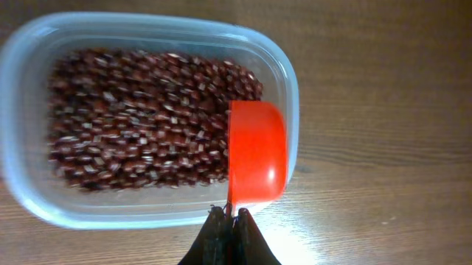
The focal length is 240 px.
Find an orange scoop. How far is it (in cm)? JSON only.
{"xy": [258, 138], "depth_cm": 9.6}
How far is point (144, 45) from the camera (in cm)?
14.4
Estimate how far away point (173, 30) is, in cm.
13.3
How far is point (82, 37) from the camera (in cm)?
12.9
